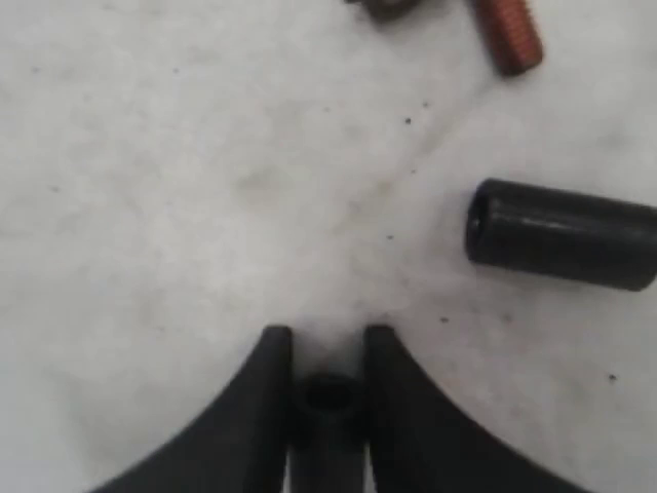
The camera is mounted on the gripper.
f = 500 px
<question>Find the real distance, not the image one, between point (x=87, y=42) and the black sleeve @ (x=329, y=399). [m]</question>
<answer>0.090 m.</answer>
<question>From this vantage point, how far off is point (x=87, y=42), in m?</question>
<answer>0.102 m.</answer>
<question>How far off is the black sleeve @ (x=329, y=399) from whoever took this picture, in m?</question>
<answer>0.113 m.</answer>
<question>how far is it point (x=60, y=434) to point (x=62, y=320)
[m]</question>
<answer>0.031 m.</answer>
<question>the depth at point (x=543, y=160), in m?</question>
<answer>0.106 m.</answer>
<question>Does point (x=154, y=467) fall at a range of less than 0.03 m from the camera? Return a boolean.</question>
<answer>False</answer>
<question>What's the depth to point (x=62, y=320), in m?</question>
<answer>0.118 m.</answer>
